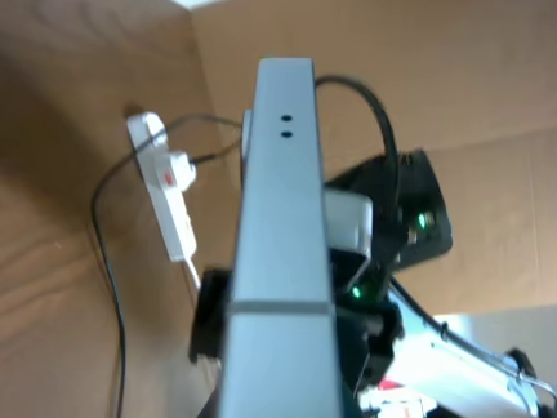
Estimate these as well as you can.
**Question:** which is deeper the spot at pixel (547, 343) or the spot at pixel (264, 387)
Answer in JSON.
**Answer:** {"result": "spot at pixel (547, 343)"}

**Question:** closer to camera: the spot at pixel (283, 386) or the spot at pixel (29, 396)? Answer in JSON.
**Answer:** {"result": "spot at pixel (283, 386)"}

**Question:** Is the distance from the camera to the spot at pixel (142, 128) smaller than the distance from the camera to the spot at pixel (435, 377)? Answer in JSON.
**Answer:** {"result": false}

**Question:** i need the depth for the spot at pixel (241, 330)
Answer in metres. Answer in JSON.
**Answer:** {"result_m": 0.066}

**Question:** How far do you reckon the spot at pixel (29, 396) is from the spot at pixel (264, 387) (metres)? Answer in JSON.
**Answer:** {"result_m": 0.335}

